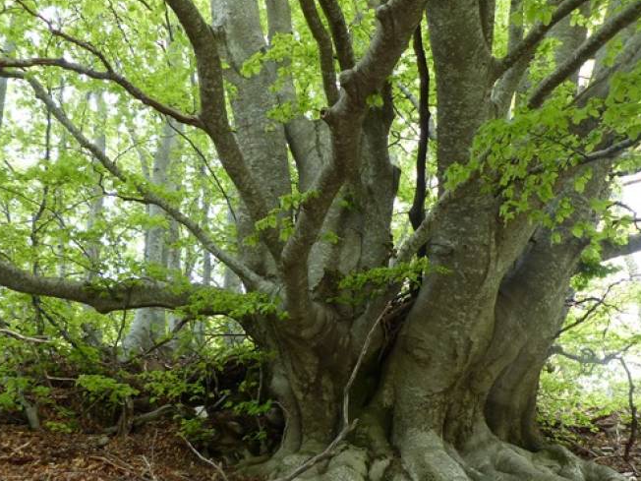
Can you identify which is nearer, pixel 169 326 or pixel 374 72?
pixel 374 72

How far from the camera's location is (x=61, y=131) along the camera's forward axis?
33.5ft

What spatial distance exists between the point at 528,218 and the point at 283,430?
11.8 feet

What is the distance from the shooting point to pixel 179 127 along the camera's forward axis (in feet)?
33.6

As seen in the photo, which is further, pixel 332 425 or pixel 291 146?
pixel 291 146

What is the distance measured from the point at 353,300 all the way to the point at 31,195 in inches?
152

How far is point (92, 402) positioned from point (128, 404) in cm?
58

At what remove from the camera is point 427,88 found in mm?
3723

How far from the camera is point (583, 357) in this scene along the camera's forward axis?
6495 millimetres

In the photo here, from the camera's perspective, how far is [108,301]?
4.44 m

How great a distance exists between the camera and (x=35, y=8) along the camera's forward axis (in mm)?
4466

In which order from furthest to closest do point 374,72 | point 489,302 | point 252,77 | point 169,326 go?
point 169,326 → point 252,77 → point 489,302 → point 374,72

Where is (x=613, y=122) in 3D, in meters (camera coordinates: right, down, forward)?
(1.85, -0.74, 2.76)

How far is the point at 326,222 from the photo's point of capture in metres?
4.93

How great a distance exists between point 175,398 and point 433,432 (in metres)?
3.31

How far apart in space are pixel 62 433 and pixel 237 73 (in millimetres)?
4486

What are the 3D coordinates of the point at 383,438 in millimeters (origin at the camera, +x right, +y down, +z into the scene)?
(653, 2001, 4672)

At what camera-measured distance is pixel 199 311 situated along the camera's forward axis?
14.6ft

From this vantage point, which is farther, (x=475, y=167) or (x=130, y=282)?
(x=130, y=282)

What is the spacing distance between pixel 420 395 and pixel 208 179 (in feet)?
16.3

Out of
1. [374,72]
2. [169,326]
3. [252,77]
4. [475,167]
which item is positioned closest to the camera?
[374,72]

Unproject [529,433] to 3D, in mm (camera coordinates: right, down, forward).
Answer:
(2497, 2300, 5336)

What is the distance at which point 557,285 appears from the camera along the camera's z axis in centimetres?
475
